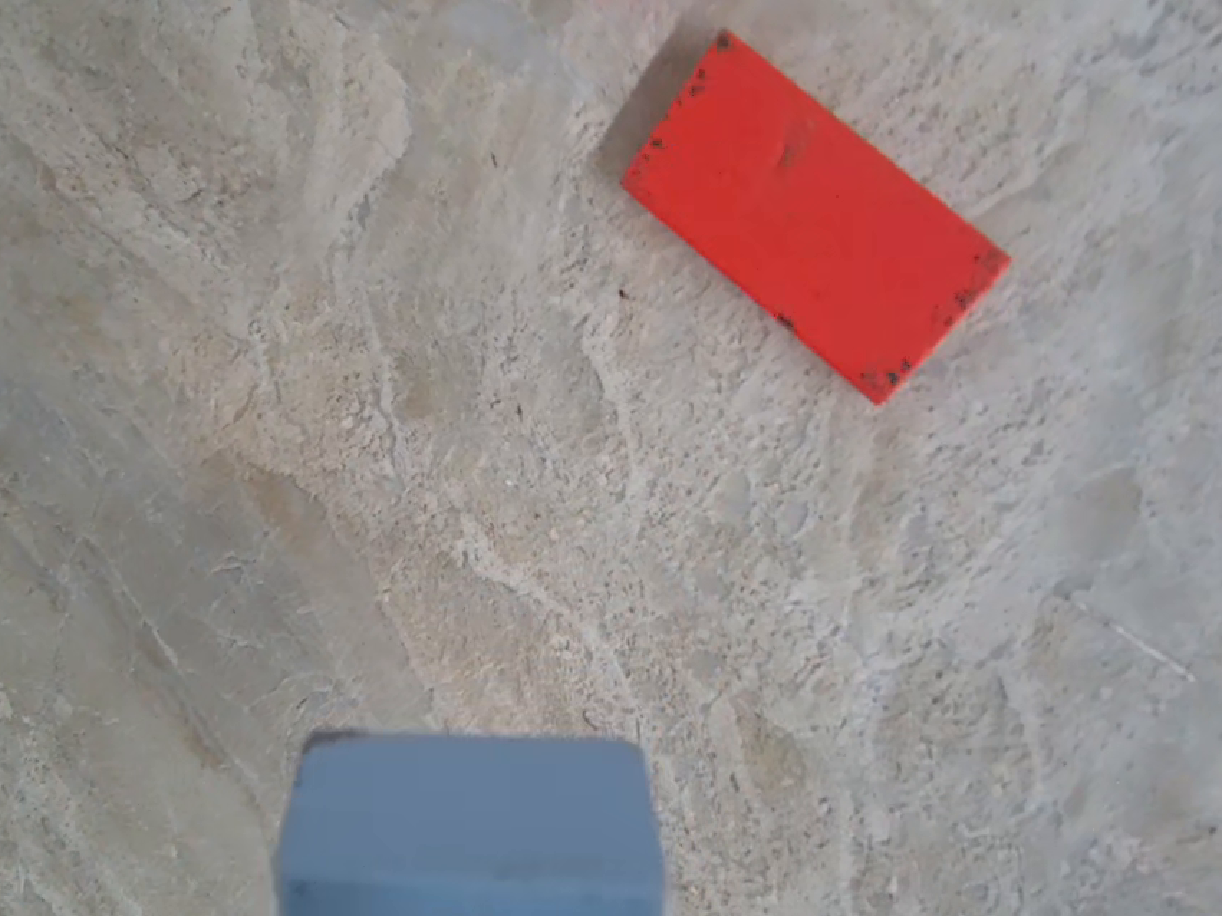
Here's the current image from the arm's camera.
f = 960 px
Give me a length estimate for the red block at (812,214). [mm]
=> It's 59mm long.
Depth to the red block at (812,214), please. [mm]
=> Maybe 163mm.
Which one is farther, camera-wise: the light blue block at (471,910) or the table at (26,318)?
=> Probably the table.
